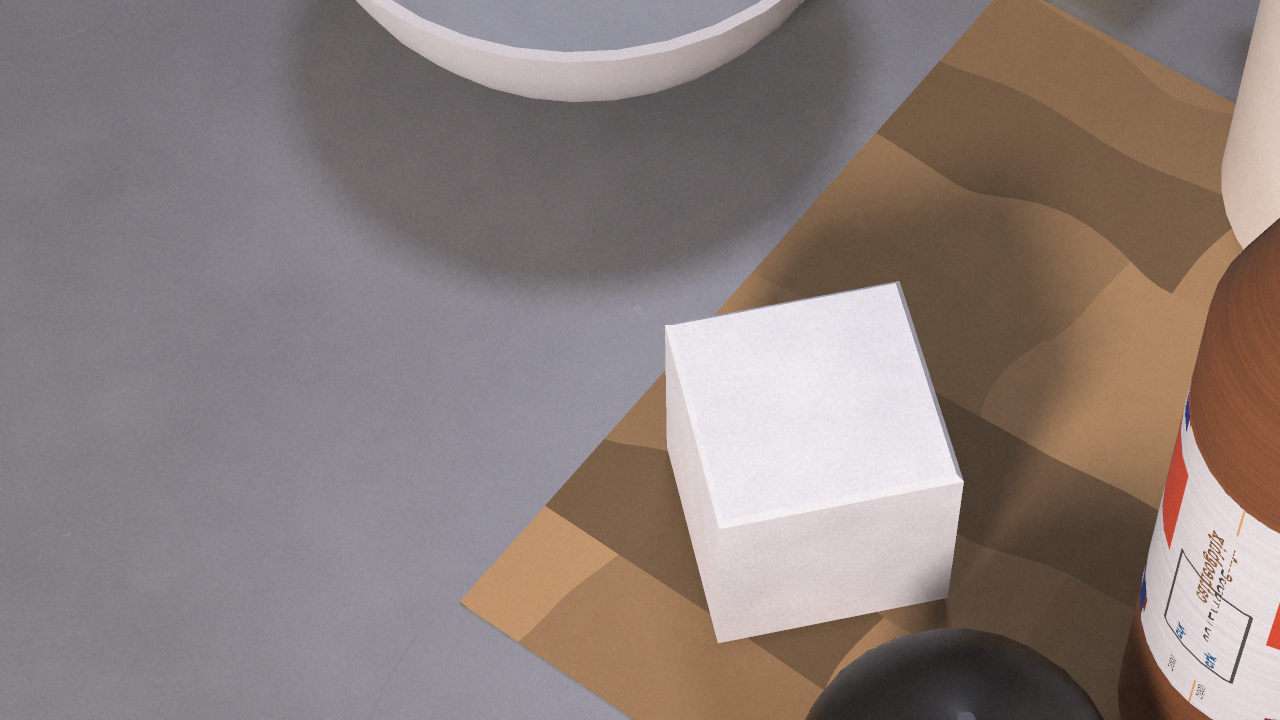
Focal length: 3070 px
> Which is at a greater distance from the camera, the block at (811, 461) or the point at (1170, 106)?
The point at (1170, 106) is further.
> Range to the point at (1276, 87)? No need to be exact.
Around 68 centimeters.
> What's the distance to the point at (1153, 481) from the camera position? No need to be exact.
It's about 69 centimeters away.
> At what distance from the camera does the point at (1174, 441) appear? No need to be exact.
Close to 70 centimeters.
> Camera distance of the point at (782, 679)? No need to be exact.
Somewhere near 66 centimeters.
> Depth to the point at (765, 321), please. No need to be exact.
Its depth is about 65 centimeters.
